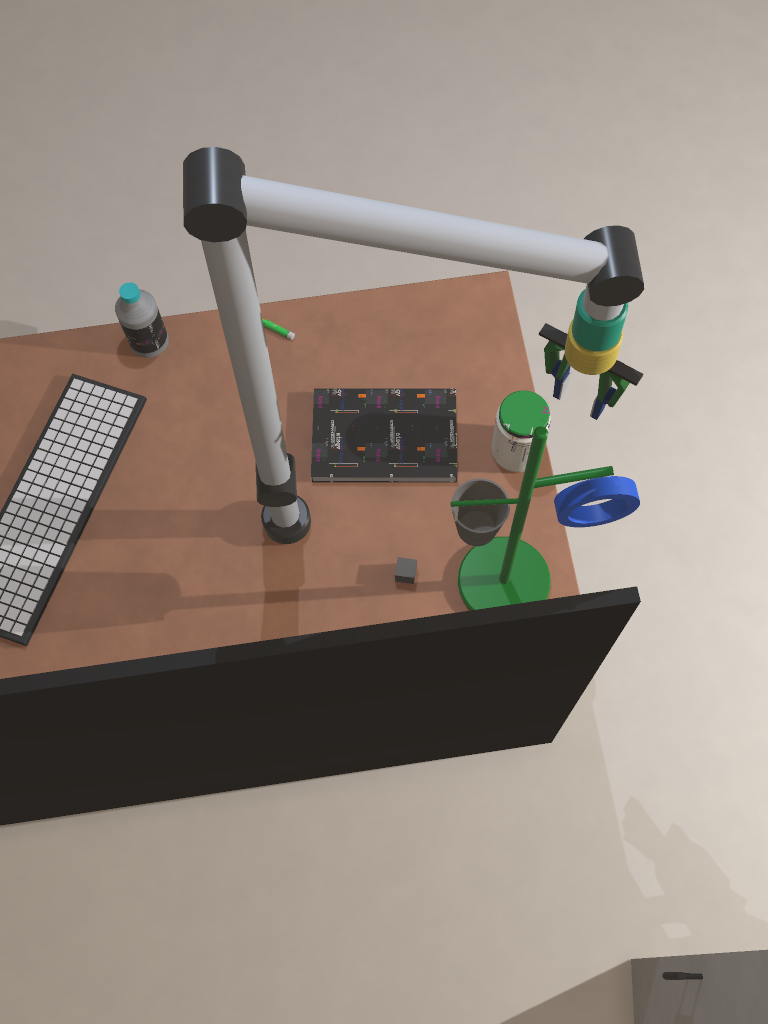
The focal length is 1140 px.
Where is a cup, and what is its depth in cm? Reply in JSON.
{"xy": [481, 513], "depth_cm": 153.1}
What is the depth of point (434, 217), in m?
1.07
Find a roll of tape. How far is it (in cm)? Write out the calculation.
Position in the image: (595, 492)
Endpoints: (556, 509), (637, 493)
Span in pixels = √((637 - 556)² + (509 - 493)²) = 83 px
Physical span ≈ 9.8 cm
Distance from the camera = focal length · physical span / span in pixels = 1140 · 9.8 / 83 = 134.6 cm
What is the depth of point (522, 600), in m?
1.68
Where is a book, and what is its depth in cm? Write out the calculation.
Position in the image: (384, 435)
Endpoints: (312, 435), (456, 435)
Span in pixels = 456 - 312 = 144 px
Physical span ≈ 22.5 cm
Distance from the camera = focal length · physical span / span in pixels = 1140 · 22.5 / 144 = 178.1 cm
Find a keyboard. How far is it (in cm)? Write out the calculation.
Position in the image: (58, 496)
Endpoints: (13, 487), (86, 523)
Span in pixels = √((86 - 13)² + (523 - 487)²) = 81 px
Physical span ≈ 13.1 cm
Distance from the camera = focal length · physical span / span in pixels = 1140 · 13.1 / 81 = 184.4 cm
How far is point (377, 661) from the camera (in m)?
1.47
